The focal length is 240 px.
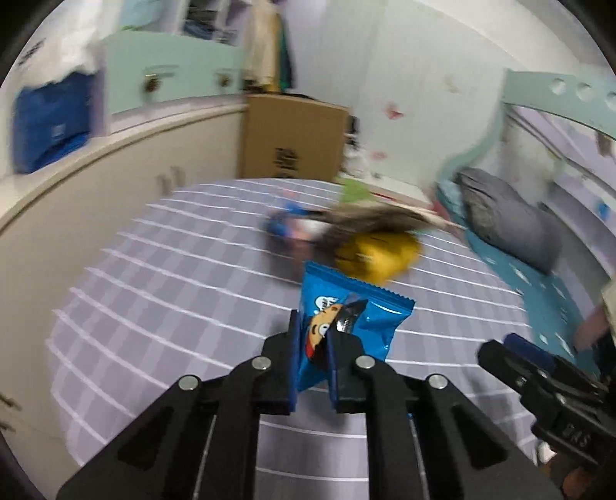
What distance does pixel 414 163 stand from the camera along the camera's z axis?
5.058 ft

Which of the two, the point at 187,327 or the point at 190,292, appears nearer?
the point at 187,327

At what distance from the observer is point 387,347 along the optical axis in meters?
0.125

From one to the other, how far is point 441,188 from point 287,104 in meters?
1.272

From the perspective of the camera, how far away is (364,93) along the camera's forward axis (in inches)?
51.02

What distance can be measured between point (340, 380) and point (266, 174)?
43.00 inches

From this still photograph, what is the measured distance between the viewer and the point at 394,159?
1.555 meters

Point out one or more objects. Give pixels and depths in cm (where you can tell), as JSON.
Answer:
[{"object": "low cream cabinet", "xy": [96, 185]}, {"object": "blue snack packet", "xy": [358, 319], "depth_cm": 12.1}, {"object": "grey checked table", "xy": [173, 292], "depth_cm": 18.9}, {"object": "grey duvet", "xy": [508, 219], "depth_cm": 99.5}]

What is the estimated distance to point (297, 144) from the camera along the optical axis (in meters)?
0.944

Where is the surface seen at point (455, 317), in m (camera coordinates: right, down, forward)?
(0.167, 0.069, 0.229)

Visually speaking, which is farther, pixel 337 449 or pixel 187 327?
pixel 187 327

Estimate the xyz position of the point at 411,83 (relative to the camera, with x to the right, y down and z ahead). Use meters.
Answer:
(0.689, -1.180, 1.181)

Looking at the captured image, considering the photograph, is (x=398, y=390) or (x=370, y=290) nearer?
(x=398, y=390)

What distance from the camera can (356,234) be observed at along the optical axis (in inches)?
8.76

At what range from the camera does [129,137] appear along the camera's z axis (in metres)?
0.372

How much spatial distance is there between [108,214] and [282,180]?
41.1cm

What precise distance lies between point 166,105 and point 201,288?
28.29 inches

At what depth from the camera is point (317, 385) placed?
153 mm
